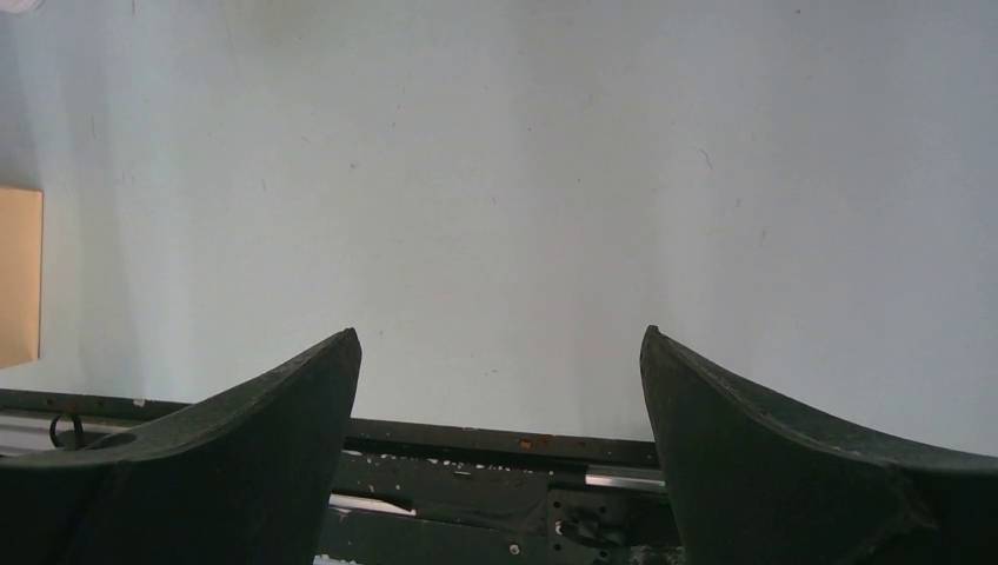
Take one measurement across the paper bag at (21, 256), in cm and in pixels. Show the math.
True span ≈ 20.9 cm
Endpoints: (21, 190), (21, 363)
Apparent span = 363 − 190 = 173 px
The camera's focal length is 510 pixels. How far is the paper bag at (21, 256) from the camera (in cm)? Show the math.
Distance from the camera = focal length × true span / apparent span = 510 × 20.9 / 173 = 61.6 cm
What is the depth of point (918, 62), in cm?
35.6
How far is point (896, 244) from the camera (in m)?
0.369
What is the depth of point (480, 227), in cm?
45.5
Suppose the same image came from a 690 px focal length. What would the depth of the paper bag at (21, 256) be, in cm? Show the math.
Distance from the camera = focal length × true span / apparent span = 690 × 20.9 / 173 = 83.4 cm
